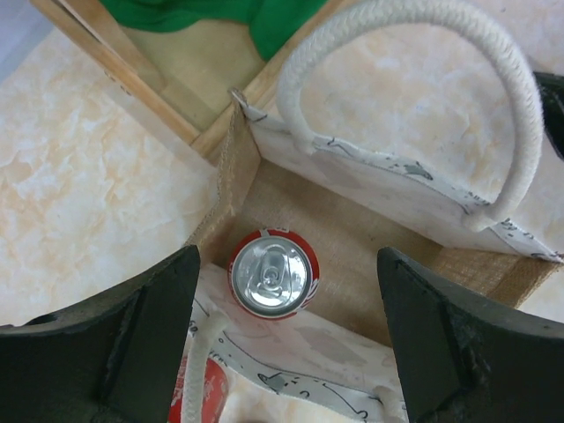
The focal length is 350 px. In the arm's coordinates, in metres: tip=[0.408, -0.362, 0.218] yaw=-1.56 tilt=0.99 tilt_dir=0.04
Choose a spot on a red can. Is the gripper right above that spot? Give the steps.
Red can: pixel (273, 275)
Going straight down, the gripper lands at: (296, 255)
Gap right in the picture ≈ -0.015 m
Gap up in the picture ≈ -0.013 m
Picture right, in the arm's axes = (cos(yaw), sin(yaw)) = (cos(-1.56), sin(-1.56)) = (0.011, -1.000)
Picture up, in the arm's axes = (-sin(yaw), cos(yaw)) = (1.000, 0.011)
Move = gap right × picture right + gap up × picture up = -0.015 × (0.011, -1.000) + (-0.013) × (1.000, 0.011) = (-0.013, 0.015) m
Target = tip + move = (0.408, -0.362) + (-0.013, 0.015) = (0.395, -0.347) m
Length of the move = √((-0.013)² + 0.015²) = 0.01985 m
Lined up (within 0.02 m)? 0.01985 < 0.02, so yes
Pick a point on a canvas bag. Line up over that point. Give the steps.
Canvas bag: pixel (328, 356)
Going straight down, the gripper lands at: (296, 255)
Gap right in the picture ≈ 0.020 m
Gap up in the picture ≈ -0.072 m
Picture right, in the arm's axes = (cos(yaw), sin(yaw)) = (cos(-1.56), sin(-1.56)) = (0.011, -1.000)
Picture up, in the arm's axes = (-sin(yaw), cos(yaw)) = (1.000, 0.011)
Move = gap right × picture right + gap up × picture up = 0.020 × (0.011, -1.000) + (-0.072) × (1.000, 0.011) = (-0.072, -0.021) m
Target = tip + move = (0.408, -0.362) + (-0.072, -0.021) = (0.336, -0.383) m
Length of the move = √((-0.072)² + (-0.021)²) = 0.075 m
Lined up to begin with (within 0.02 m)? 0.075 ≥ 0.02, so no
